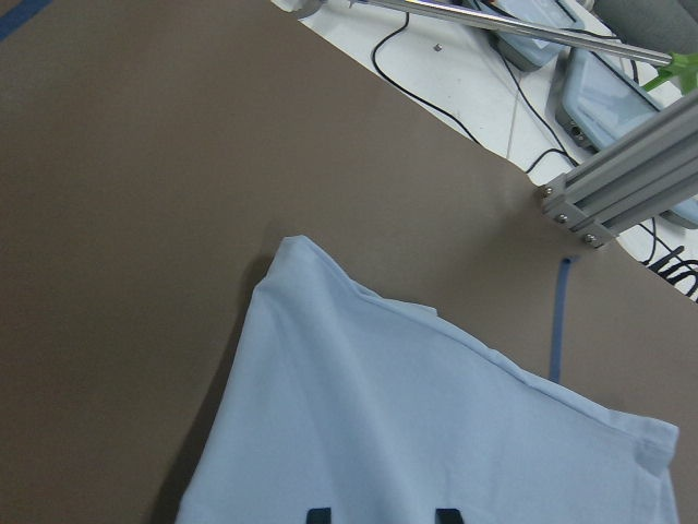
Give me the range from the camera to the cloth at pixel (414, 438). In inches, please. The estimated depth of the cloth at pixel (414, 438) from the camera is 11.1in.
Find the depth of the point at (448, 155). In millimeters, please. The point at (448, 155) is at a depth of 401mm.
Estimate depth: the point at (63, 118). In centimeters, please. The estimated depth of the point at (63, 118) from the camera is 26.0cm.
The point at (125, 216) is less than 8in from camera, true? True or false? false
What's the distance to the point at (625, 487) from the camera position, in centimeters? The point at (625, 487) lies at roughly 34.6cm from the camera.
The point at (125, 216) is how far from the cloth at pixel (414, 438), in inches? As the crow flies, the cloth at pixel (414, 438) to the point at (125, 216) is 7.6in.
